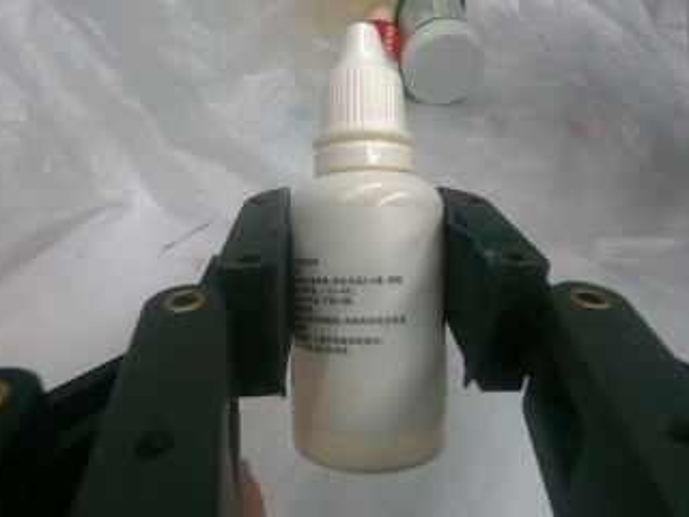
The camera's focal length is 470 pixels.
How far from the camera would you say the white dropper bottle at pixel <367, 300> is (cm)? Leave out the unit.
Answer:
7.9
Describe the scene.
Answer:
A dark two-jawed gripper is around a white bottle with a ribbed, pointed cap and small dark printed text. Behind it, near the top, are a container with a white end and some green on it, and a partly hidden red and white item. The background is a pale, crinkled, translucent sheet with a few faint coloured marks.
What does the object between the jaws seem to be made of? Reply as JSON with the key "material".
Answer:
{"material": "plastic"}
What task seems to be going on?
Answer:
The gripper seems to be grasping a small white bottle, perhaps to pick it up or move it.
